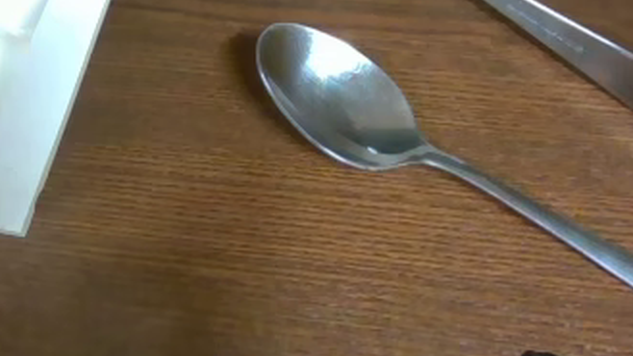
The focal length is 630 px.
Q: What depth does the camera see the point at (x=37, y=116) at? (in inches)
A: About 6 in from the camera.
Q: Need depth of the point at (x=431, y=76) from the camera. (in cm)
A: Around 24 cm.
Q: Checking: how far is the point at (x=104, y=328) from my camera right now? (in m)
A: About 0.18 m from the camera.
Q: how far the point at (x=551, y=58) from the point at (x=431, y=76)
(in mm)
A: approx 48 mm
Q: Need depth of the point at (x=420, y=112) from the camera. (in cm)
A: It's about 24 cm away.
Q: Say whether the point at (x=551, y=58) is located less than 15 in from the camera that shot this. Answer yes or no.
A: yes
